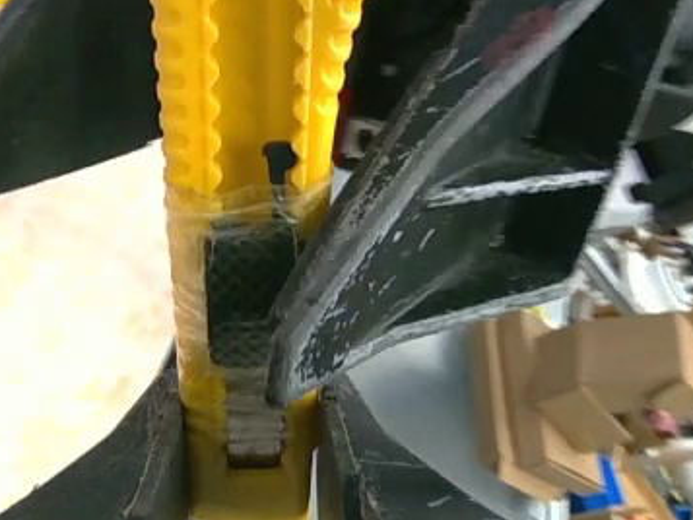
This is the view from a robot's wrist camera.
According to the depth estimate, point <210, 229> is 10.0 cm from the camera.
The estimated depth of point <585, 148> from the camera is 14.4 cm.
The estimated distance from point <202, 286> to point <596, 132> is 7.9 cm.
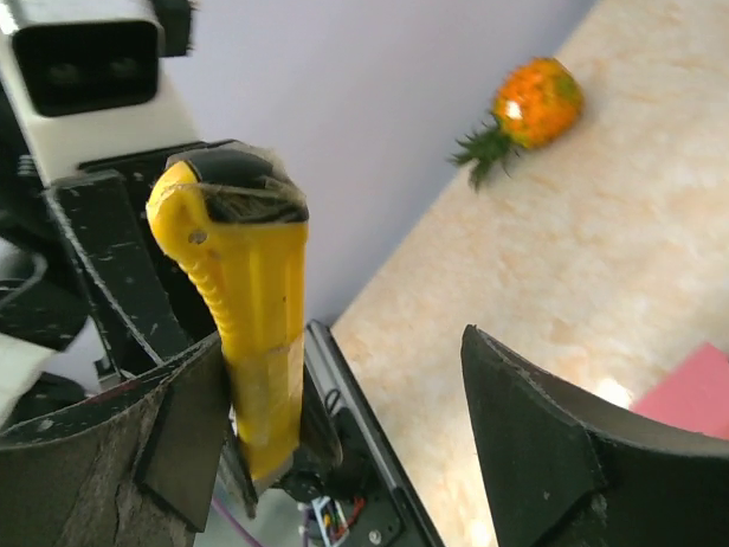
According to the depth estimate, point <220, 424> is 12.9 cm from the camera.
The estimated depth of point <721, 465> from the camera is 4.3 cm.
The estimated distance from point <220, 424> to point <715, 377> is 38.5 cm.
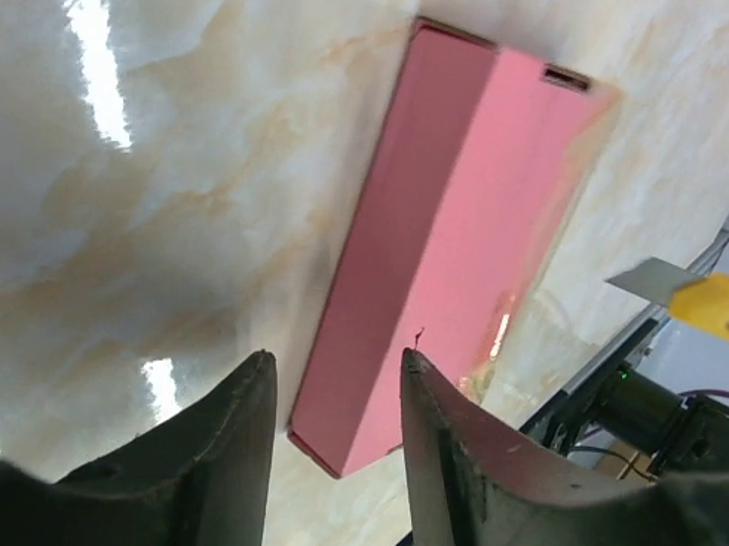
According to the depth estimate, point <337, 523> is 26.3 cm from the camera.
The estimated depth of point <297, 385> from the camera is 18.1 cm.
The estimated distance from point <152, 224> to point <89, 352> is 3.0 cm.
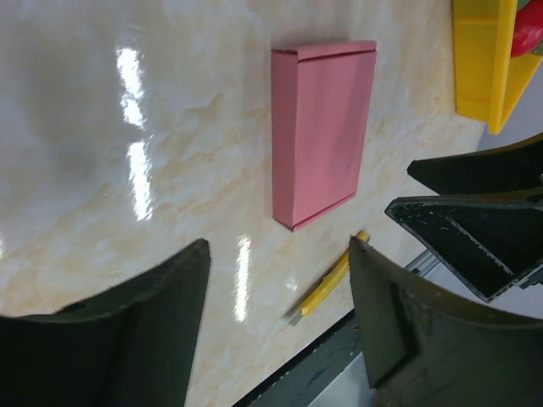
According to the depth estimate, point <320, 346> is 45.1 cm from the camera.
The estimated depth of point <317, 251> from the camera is 34.8 cm.
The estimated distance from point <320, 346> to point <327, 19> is 39.2 cm.
